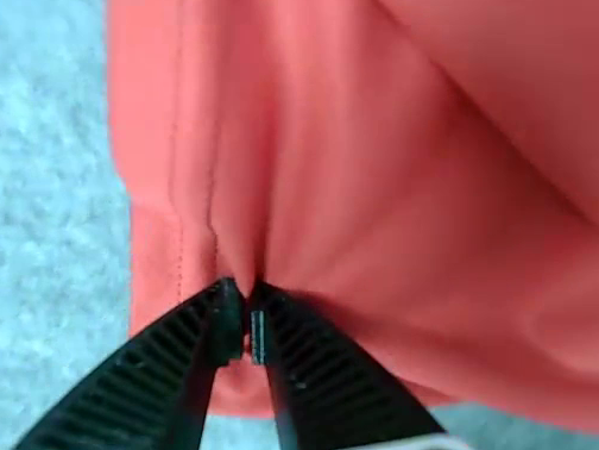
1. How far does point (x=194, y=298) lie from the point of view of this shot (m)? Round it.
0.12 m
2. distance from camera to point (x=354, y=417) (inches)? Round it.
4 in
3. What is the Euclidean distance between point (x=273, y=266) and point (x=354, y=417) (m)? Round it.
0.05 m
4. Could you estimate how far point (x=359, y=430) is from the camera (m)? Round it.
0.09 m
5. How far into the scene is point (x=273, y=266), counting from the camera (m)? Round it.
0.13 m
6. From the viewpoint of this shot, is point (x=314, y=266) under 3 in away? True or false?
false
